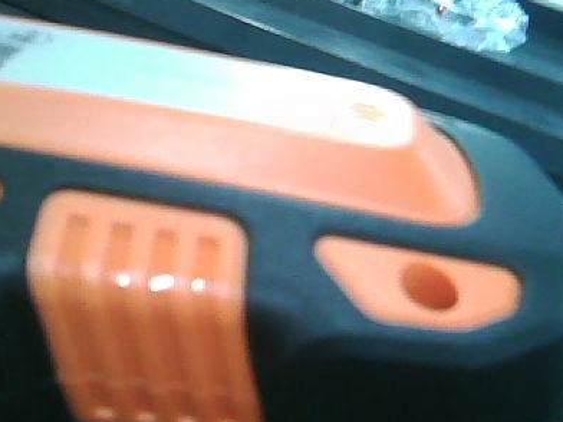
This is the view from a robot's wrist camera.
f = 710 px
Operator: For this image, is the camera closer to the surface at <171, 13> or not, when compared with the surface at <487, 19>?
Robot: yes
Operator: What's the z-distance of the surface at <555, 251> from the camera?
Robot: approx. 70 mm
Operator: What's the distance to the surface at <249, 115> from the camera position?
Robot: approx. 81 mm
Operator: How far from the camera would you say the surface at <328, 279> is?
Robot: approx. 65 mm
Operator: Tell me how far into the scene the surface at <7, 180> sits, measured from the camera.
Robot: approx. 68 mm
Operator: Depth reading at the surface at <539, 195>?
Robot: approx. 78 mm
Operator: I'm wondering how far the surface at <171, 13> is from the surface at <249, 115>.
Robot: approx. 661 mm
